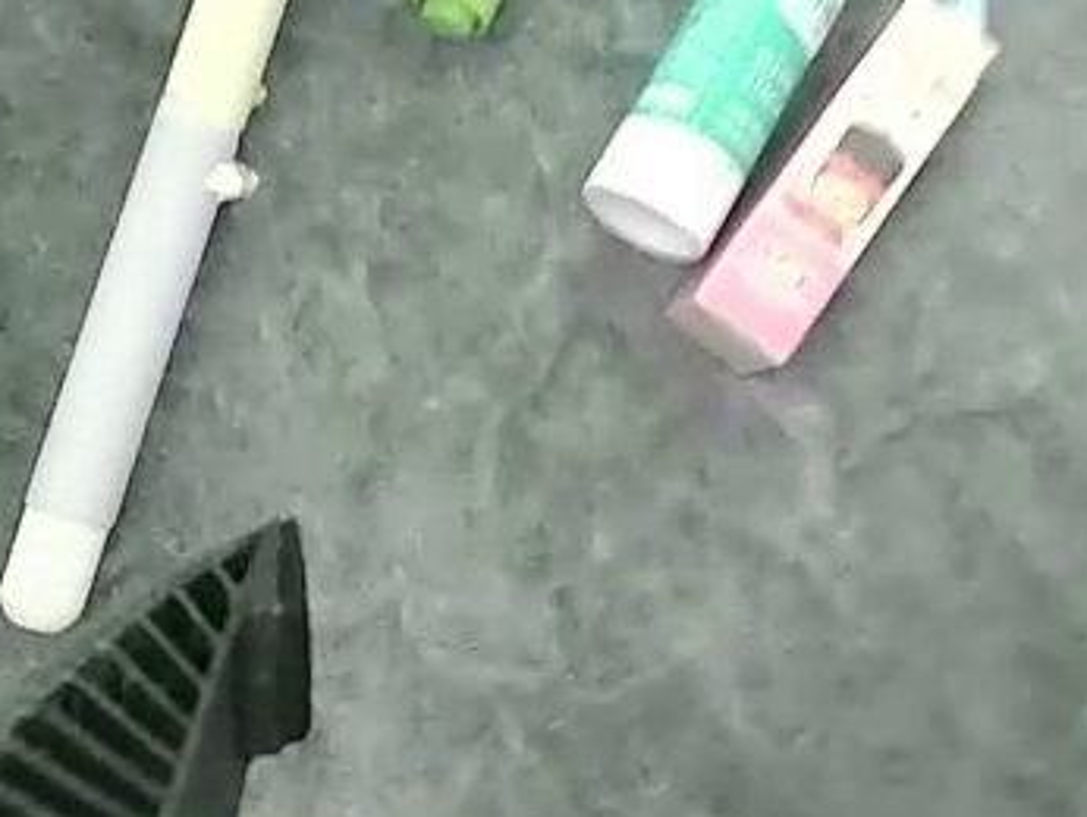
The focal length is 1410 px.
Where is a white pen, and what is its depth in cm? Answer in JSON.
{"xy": [190, 177], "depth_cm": 19.5}
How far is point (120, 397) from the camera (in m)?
0.19
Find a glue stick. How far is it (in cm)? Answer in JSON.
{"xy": [664, 186], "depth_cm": 19.5}
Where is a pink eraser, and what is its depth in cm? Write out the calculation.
Location: (796, 243)
Edge pixels: (715, 351), (970, 20)
Apparent span = √((970 - 715)² + (351 - 20)²) = 418 px
Real span ≈ 6.1 cm
Depth = focal length × real span / apparent span = 1410 × 6.1 / 418 = 20.6 cm
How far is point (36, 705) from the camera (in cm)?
10.5
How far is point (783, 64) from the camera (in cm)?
20.0
